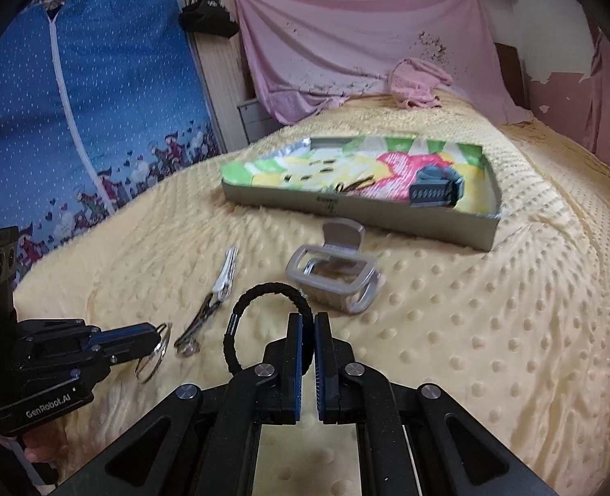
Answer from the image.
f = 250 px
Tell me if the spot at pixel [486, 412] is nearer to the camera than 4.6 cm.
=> Nope.
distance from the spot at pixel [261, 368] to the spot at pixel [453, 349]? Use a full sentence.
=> The spot at pixel [453, 349] lies at a distance from the spot at pixel [261, 368] of about 113 mm.
